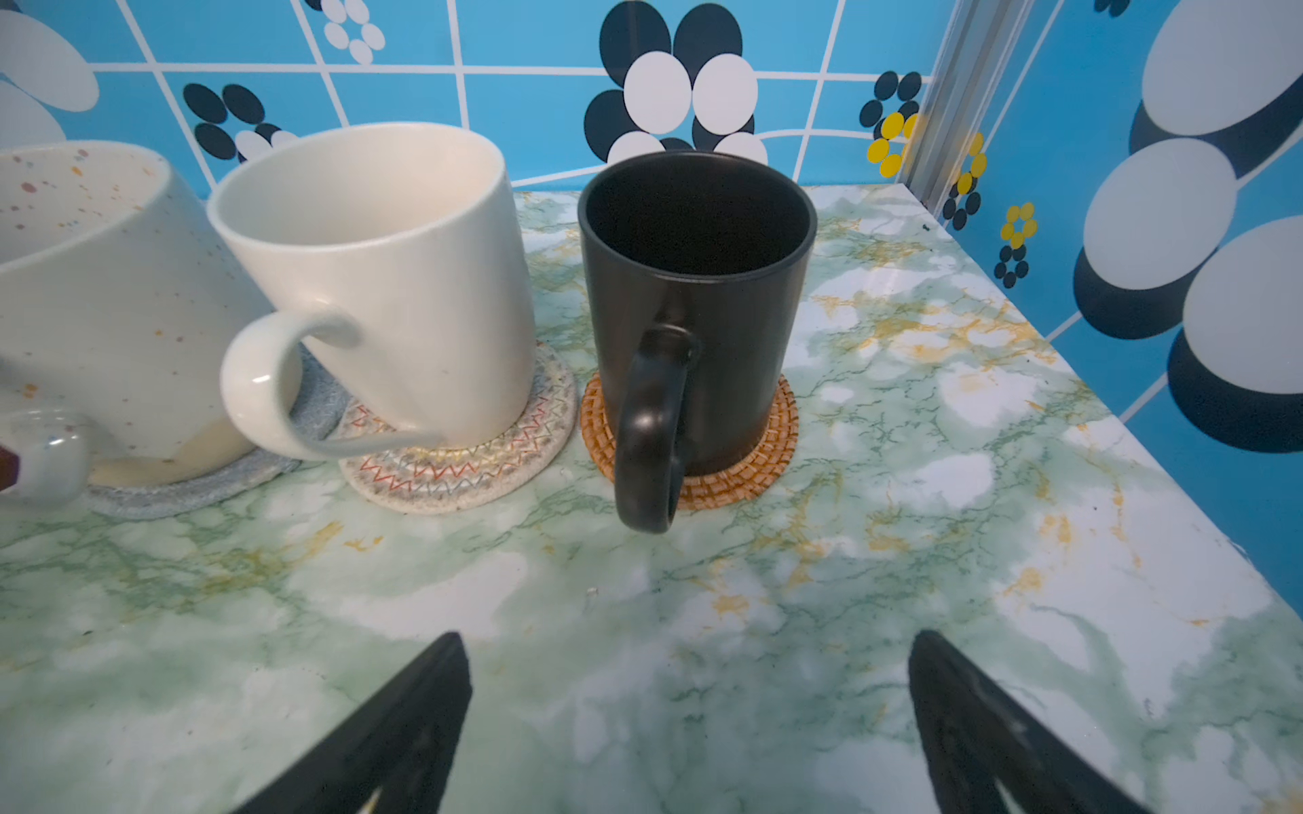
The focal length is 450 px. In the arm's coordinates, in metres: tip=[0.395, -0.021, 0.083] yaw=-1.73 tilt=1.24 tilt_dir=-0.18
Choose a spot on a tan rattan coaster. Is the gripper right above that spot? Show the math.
Tan rattan coaster: at (735, 484)
Spot straight below the gripper: (666, 733)
Error right in the image ≈ 0.028 m
Error up in the image ≈ 0.085 m
Image right, in the arm's axes = (cos(yaw), sin(yaw)) = (cos(-1.73), sin(-1.73)) = (-0.159, -0.987)
Image up, in the arm's axes = (-sin(yaw), cos(yaw)) = (0.987, -0.159)
Move = error right · image right + error up · image up = 0.028 · (-0.159, -0.987) + 0.085 · (0.987, -0.159) = (0.079, -0.041) m
Target = tip + move = (0.395, -0.021) + (0.079, -0.041) = (0.474, -0.062) m
Distance to move = √(0.079² + (-0.041)²) = 0.089 m
Lined up (within 0.02 m)? 0.089 ≥ 0.02, so no
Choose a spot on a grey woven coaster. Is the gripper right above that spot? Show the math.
Grey woven coaster: at (323, 399)
Spot straight below the gripper: (666, 733)
Error right in the image ≈ -0.168 m
Error up in the image ≈ 0.121 m
Image right, in the arm's axes = (cos(yaw), sin(yaw)) = (cos(-1.73), sin(-1.73)) = (-0.159, -0.987)
Image up, in the arm's axes = (-sin(yaw), cos(yaw)) = (0.987, -0.159)
Move = error right · image right + error up · image up = -0.168 · (-0.159, -0.987) + 0.121 · (0.987, -0.159) = (0.146, 0.147) m
Target = tip + move = (0.395, -0.021) + (0.146, 0.147) = (0.541, 0.126) m
Distance to move = √(0.146² + 0.147²) = 0.207 m
Lined up (within 0.02 m)? 0.207 ≥ 0.02, so no
